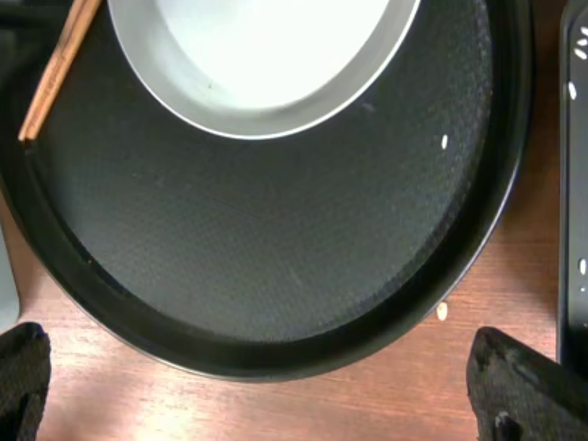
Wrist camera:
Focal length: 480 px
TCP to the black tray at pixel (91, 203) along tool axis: 244 millimeters.
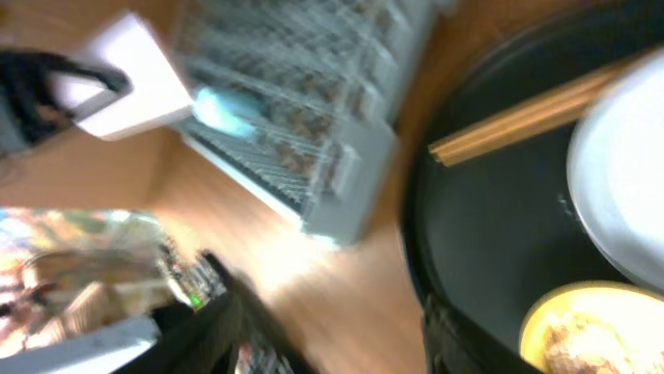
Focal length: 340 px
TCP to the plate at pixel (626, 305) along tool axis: 115 millimeters.
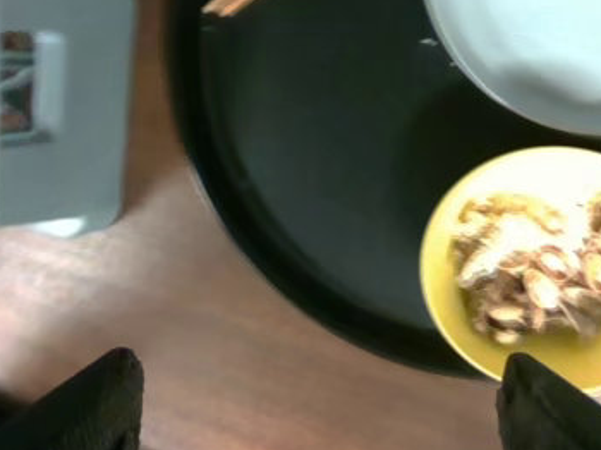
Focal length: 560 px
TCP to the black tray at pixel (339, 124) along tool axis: 246 millimeters.
